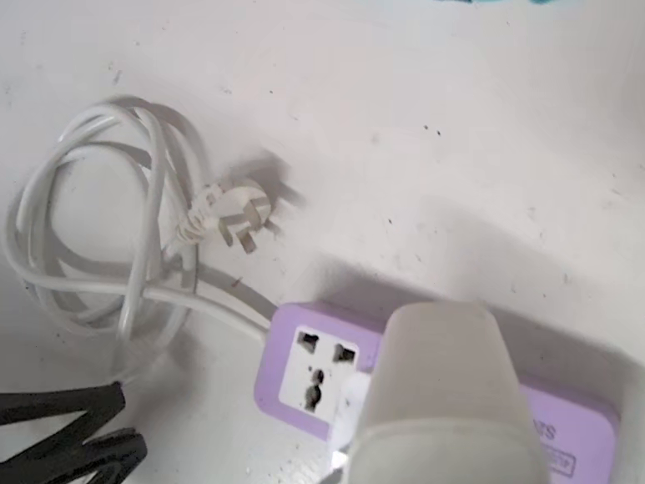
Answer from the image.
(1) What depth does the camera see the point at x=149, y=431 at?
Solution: 35.0 centimetres.
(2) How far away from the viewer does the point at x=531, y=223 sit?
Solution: 24.9 centimetres.
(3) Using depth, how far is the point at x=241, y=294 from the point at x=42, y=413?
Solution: 10.1 centimetres.
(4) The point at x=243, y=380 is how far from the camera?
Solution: 32.1 centimetres.
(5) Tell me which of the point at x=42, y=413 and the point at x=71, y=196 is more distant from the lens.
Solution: The point at x=71, y=196.
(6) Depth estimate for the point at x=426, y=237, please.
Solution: 27.5 centimetres.
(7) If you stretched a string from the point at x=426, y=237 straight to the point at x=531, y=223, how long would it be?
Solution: 5.3 centimetres.
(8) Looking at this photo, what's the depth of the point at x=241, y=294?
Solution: 32.8 centimetres.
